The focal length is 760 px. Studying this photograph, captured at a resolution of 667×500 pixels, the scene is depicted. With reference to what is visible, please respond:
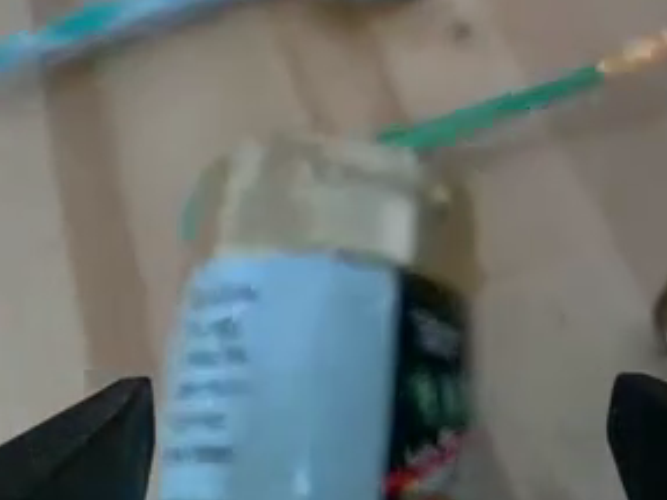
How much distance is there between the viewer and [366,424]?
12.3 centimetres

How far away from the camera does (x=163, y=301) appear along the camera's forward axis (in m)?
0.203

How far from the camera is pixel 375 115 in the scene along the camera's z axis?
0.713 ft

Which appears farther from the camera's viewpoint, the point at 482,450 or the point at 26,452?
the point at 482,450

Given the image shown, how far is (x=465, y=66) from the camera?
22.0 cm

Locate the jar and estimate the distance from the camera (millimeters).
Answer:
(305,429), 123 millimeters

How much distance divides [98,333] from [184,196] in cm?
4.6

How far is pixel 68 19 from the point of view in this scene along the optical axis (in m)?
0.255

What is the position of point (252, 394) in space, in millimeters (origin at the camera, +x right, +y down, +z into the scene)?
(-14, 25, 127)

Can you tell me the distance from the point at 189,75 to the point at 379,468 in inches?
6.17

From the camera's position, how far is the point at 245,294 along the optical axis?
13.6 cm

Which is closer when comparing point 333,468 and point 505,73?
point 333,468

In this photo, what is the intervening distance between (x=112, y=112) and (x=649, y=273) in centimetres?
16.2

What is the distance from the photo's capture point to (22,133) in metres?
0.240

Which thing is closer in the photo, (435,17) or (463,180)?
(463,180)

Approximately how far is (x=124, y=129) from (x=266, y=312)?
12.2 cm

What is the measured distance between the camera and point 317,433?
0.122m

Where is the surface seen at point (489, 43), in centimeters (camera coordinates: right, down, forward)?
(4.5, -6.0, 22.2)
